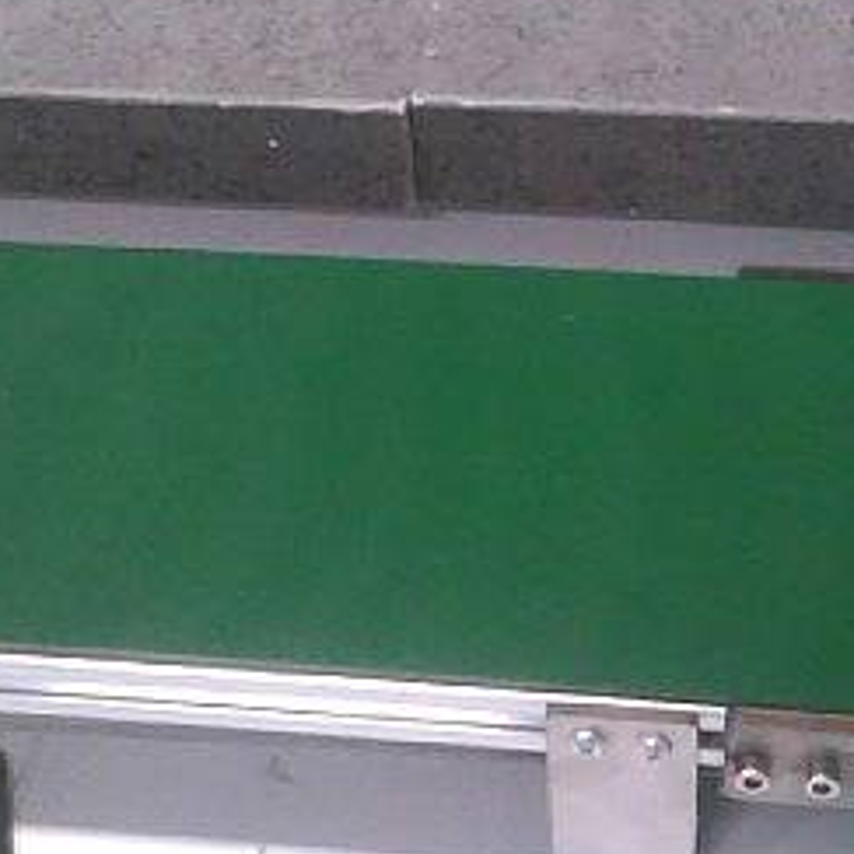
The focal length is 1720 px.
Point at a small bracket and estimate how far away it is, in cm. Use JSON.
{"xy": [624, 761], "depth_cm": 38.3}
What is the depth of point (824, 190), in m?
0.524
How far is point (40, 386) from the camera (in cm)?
46.1
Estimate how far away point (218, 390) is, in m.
0.457
